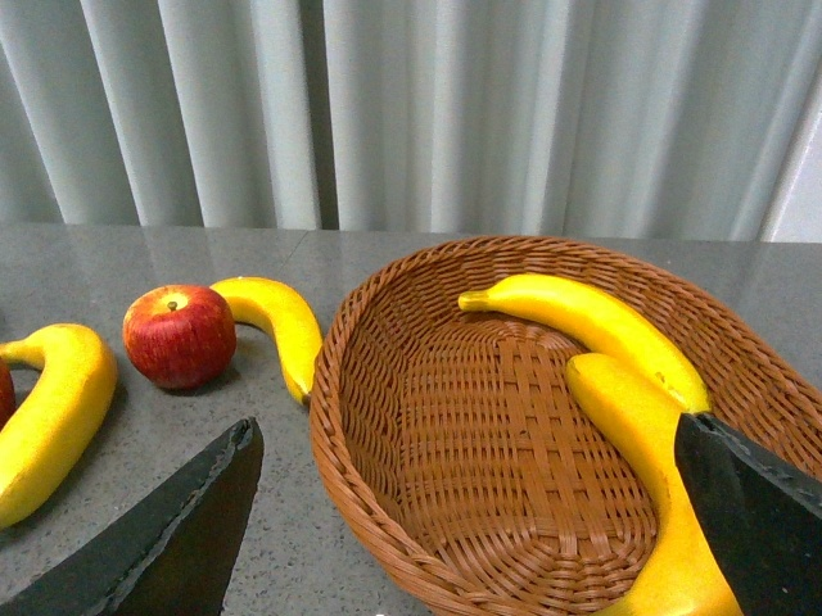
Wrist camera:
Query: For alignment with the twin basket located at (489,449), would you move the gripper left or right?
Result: right
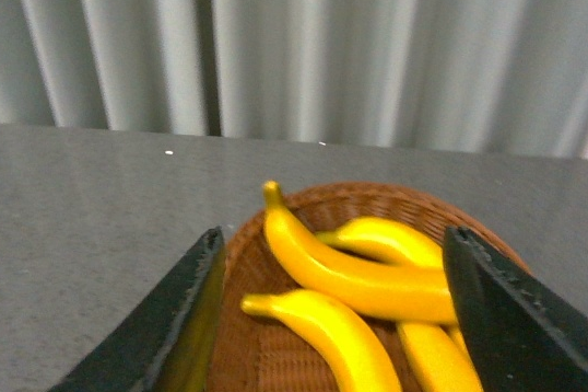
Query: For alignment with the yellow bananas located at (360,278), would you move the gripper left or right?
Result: right
